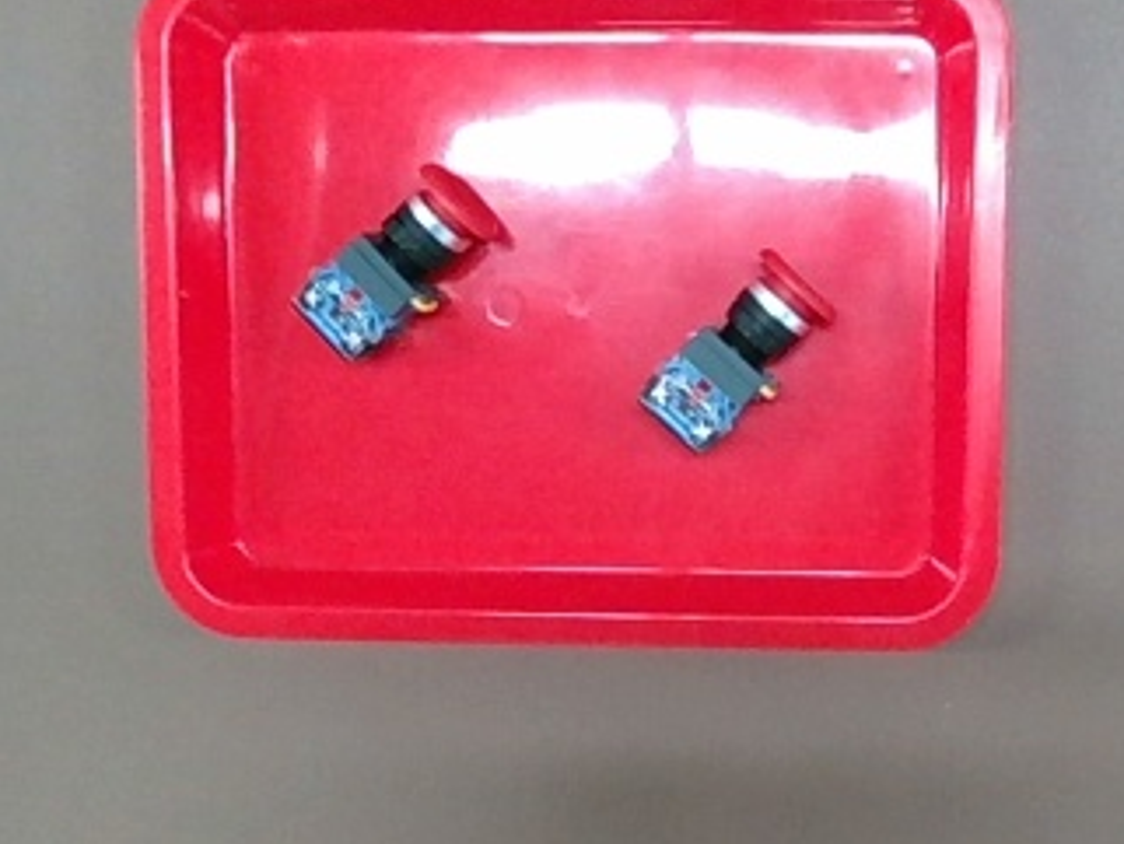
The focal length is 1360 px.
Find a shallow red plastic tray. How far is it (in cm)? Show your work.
Pixel: (663, 117)
Edges: (145, 299), (1003, 299)
Apparent size = 1003 - 145 = 858 px
True size ≈ 32.8 cm
Depth = focal length × true size / apparent size = 1360 × 32.8 / 858 = 52.0 cm
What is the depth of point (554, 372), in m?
0.545
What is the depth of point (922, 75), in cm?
52.6
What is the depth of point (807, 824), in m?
0.562
